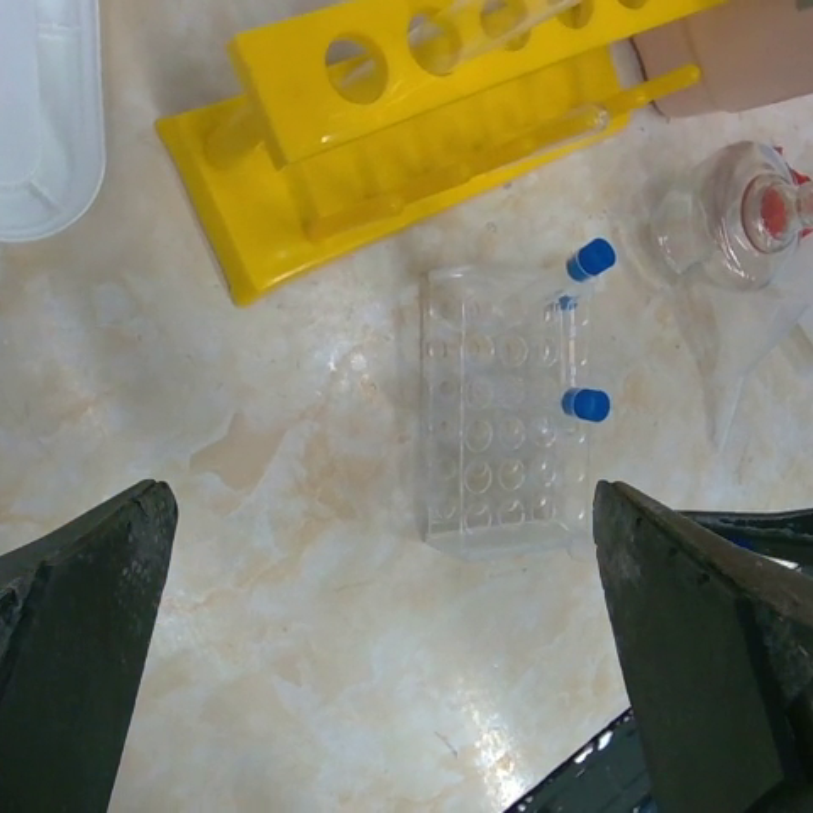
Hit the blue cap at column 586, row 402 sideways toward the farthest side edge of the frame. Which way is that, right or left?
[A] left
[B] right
A
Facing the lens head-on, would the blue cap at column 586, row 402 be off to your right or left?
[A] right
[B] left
B
